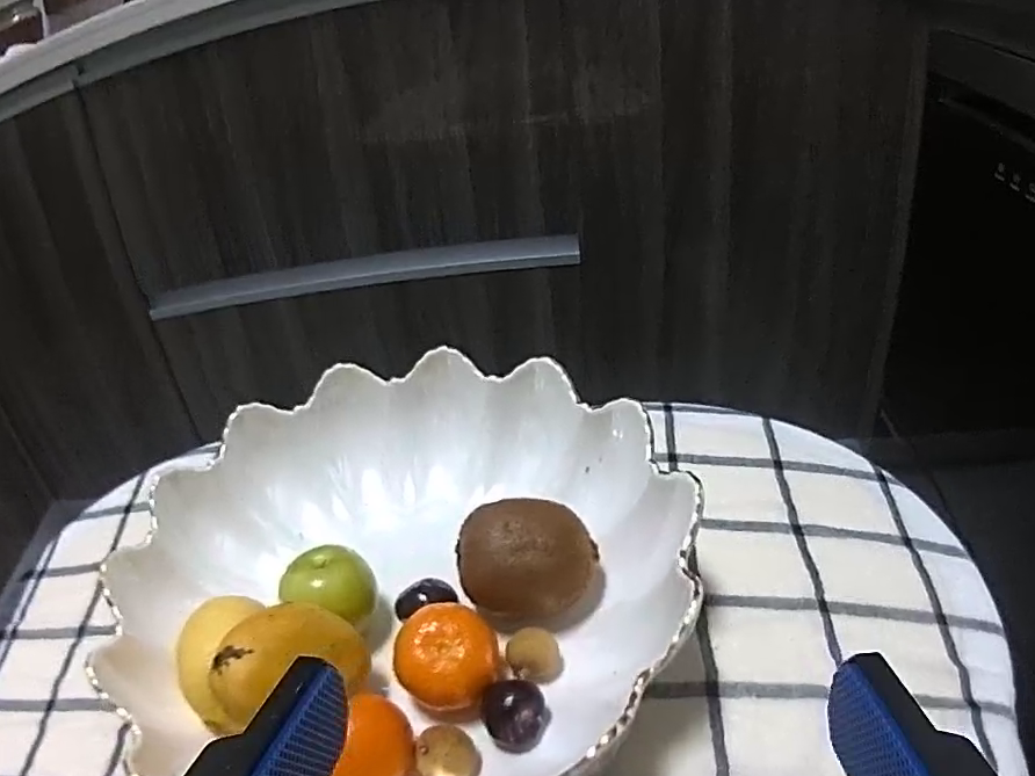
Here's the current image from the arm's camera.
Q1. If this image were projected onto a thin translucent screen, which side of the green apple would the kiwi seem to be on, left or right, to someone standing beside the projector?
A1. right

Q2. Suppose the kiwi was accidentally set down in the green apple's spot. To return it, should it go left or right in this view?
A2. right

